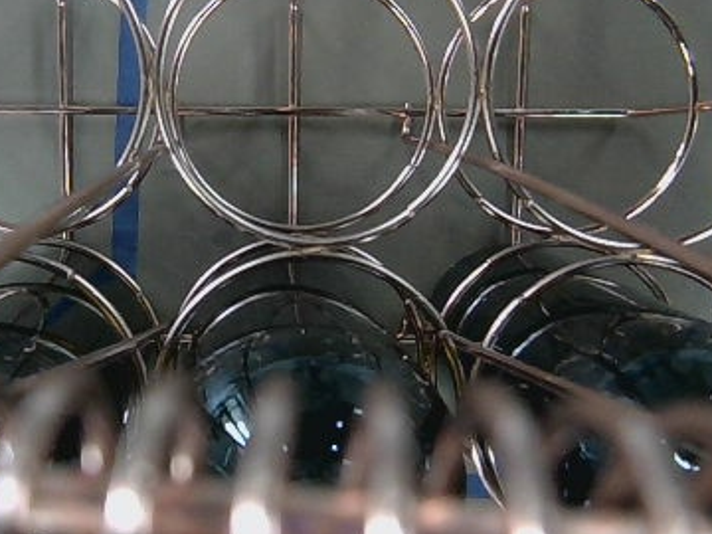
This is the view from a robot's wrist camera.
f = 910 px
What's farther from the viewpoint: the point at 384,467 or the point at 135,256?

The point at 135,256

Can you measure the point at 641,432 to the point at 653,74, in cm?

24 centimeters

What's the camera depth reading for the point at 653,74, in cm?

37 centimeters

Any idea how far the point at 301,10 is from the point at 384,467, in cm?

23 centimeters

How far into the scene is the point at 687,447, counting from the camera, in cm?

18 centimeters

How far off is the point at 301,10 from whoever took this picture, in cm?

35 centimeters

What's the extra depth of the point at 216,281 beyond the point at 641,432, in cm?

17 centimeters

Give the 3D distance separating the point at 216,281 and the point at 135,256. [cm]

4 centimeters

